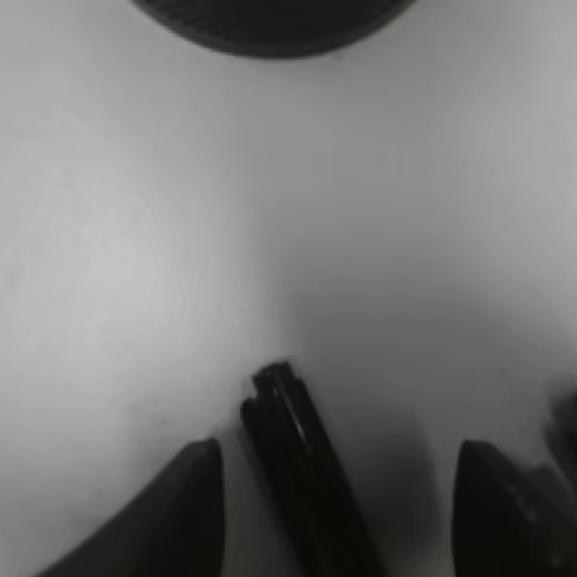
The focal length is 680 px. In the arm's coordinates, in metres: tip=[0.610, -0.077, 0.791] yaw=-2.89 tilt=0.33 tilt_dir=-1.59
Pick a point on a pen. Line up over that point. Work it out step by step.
Pen: at (319, 527)
Where the gripper would land: (332, 488)
Gap right in the image ≈ -0.002 m
Gap up in the image ≈ -0.008 m
Image right, in the arm's axes = (cos(yaw), sin(yaw)) = (cos(-2.89), sin(-2.89)) = (-0.969, -0.249)
Image up, in the arm's axes = (-sin(yaw), cos(yaw)) = (0.249, -0.969)
Move = gap right × image right + gap up × image up = -0.002 × (-0.969, -0.249) + (-0.008) × (0.249, -0.969) = (0.000, 0.008) m
New position = tip + move = (0.610, -0.077) + (0.000, 0.008) = (0.610, -0.069) m
Distance to move = √(0.000² + 0.008²) = 0.008 m
Lined up before the move (within 0.02 m)? 0.008 < 0.02, so yes
